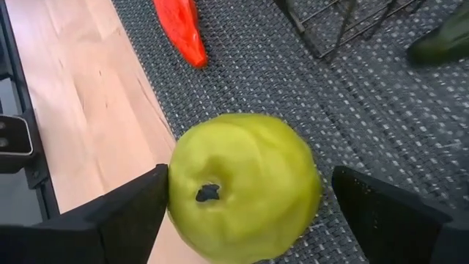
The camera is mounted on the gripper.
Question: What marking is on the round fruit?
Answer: A small dark spot

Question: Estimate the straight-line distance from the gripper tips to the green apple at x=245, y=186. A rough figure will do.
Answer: That's about 1 inch.

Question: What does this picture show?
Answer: A gripper's two dark fingers are on either side of a round yellow-green fruit, with a dark textured mat, a wooden surface, a red pepper-like object and part of a black wire rack also in view.

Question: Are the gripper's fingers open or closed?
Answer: Open, spread apart

